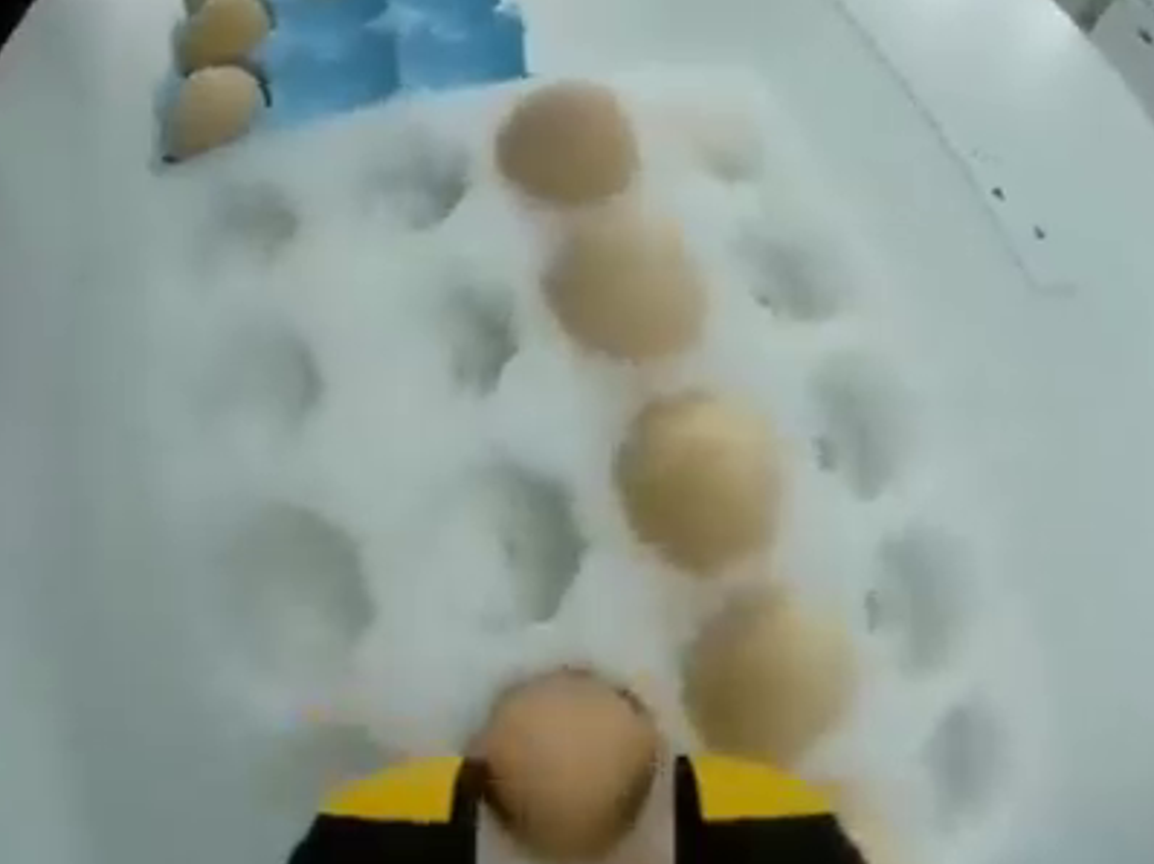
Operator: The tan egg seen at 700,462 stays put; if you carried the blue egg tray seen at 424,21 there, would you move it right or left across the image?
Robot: right
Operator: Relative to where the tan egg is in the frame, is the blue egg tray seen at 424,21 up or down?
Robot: up
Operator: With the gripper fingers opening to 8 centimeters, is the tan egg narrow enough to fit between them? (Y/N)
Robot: Y.
